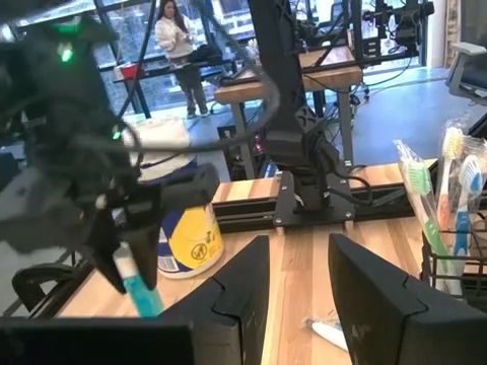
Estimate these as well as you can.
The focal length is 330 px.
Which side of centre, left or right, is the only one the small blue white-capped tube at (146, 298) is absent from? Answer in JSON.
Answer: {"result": "right"}
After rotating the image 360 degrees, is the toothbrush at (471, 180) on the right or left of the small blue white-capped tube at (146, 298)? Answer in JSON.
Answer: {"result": "right"}
